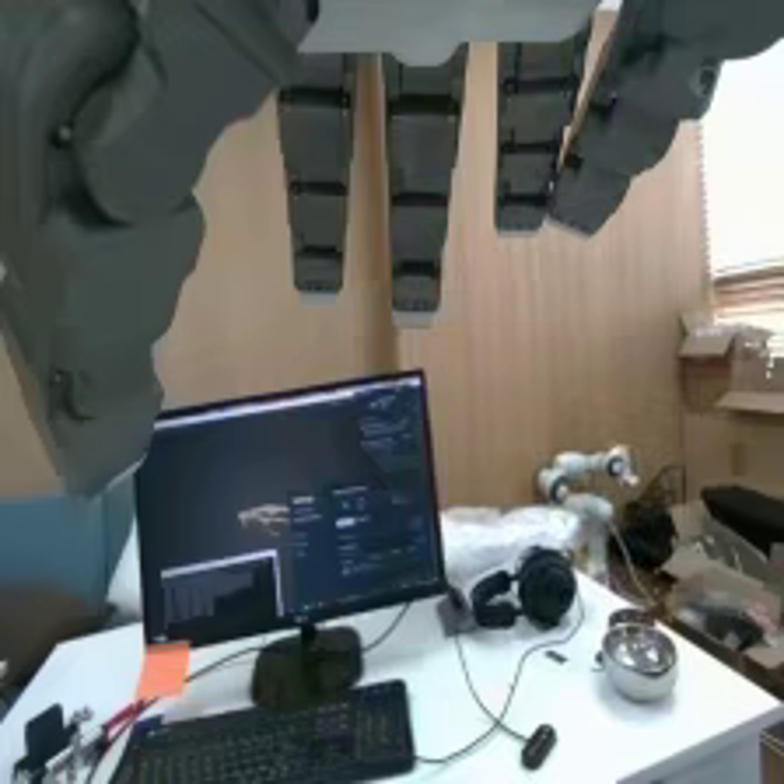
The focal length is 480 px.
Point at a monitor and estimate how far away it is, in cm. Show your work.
Pixel: (292, 509)
Edges: (141, 536), (430, 486)
Size in the image = √((430 - 141)² + (536 - 486)²) = 293 px
Physical size ≈ 53.2 cm
Depth = focal length · physical size / size in the image = 480 · 53.2 / 293 = 87.2 cm
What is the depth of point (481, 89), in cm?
262.1
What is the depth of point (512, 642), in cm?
91.8
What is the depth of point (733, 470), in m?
2.96
